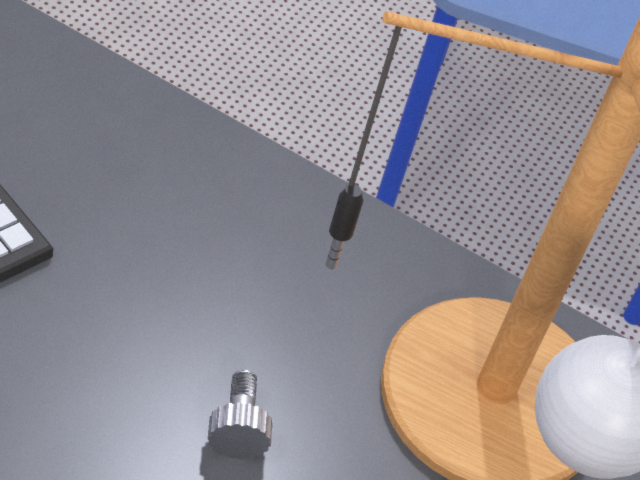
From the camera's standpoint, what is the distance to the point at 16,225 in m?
1.076

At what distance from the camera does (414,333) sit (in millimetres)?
1084

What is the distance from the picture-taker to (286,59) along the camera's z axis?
253.5 centimetres

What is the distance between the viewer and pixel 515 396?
1066 millimetres

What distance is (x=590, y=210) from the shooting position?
0.914m

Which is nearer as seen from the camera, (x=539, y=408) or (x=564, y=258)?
(x=539, y=408)

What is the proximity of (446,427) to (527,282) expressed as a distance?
12.0cm

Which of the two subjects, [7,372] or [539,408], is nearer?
[539,408]

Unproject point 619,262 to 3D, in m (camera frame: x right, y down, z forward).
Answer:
(0.431, 0.032, 2.396)

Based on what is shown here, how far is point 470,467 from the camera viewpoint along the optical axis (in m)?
1.025

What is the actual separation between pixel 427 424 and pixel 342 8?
166.2 centimetres

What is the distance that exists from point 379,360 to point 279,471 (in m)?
0.112

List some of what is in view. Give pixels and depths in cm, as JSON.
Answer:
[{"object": "ball", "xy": [592, 407], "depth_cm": 74.8}, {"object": "bolt", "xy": [240, 421], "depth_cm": 98.8}]

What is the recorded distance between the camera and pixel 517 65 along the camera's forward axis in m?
2.621

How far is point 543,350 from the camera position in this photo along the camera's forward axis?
1.094 meters

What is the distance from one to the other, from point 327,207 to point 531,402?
20.3cm

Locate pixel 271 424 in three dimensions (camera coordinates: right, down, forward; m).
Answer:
(-0.029, 0.111, 1.004)

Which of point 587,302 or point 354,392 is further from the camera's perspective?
point 587,302
